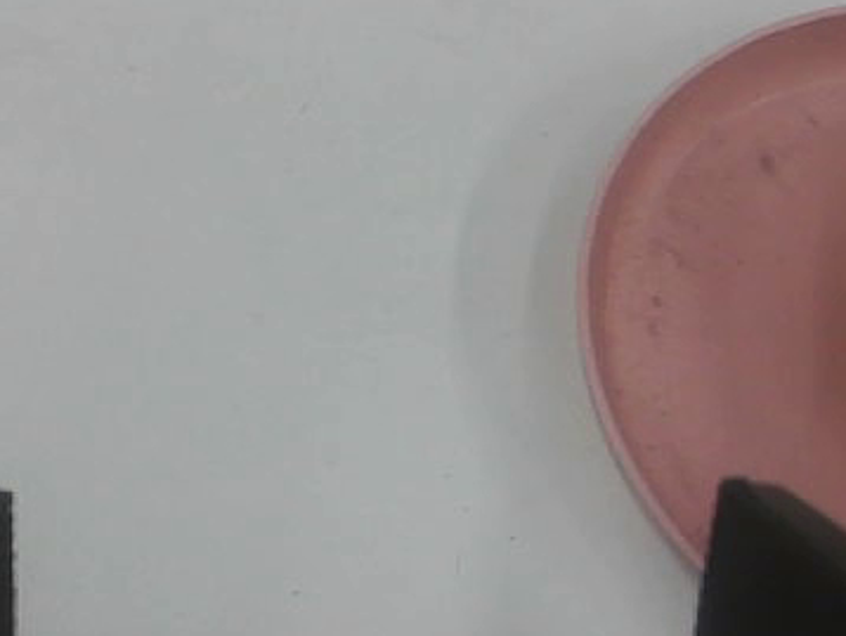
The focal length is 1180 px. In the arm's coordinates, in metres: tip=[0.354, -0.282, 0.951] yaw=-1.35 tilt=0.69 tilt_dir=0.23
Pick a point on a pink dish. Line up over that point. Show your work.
Pink dish: at (771, 192)
Going straight down, the gripper lands at: (345, 634)
Gap right in the picture ≈ 0.132 m
Gap up in the picture ≈ 0.129 m
Picture right, in the arm's axes = (cos(yaw), sin(yaw)) = (cos(-1.35), sin(-1.35)) = (0.219, -0.976)
Picture up, in the arm's axes = (-sin(yaw), cos(yaw)) = (0.976, 0.219)
Move = gap right · picture right + gap up · picture up = 0.132 · (0.219, -0.976) + 0.129 · (0.976, 0.219) = (0.155, -0.101) m
New position = tip + move = (0.354, -0.282) + (0.155, -0.101) = (0.509, -0.383) m
Length of the move = √(0.155² + (-0.101)²) = 0.185 m
Already lined up (within 0.02 m)? 0.185 ≥ 0.02, so no
